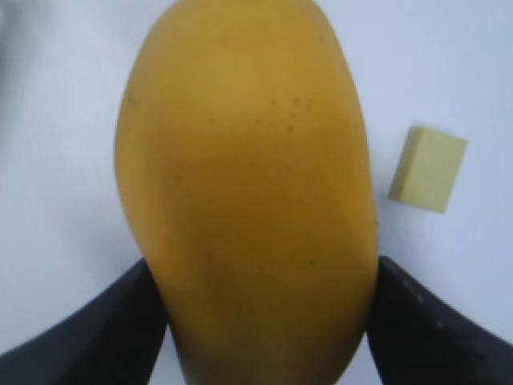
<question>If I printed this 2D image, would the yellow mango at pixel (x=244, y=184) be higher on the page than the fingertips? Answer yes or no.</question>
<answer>Yes.</answer>
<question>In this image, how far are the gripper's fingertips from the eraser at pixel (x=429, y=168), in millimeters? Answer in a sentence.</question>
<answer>The gap from the gripper tips to the eraser at pixel (x=429, y=168) is around 89mm.</answer>
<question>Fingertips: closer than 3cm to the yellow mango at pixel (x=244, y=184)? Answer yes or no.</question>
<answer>no</answer>
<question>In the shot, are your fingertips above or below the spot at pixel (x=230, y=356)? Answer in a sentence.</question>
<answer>In the shot, the fingertips are above the spot at pixel (x=230, y=356).</answer>
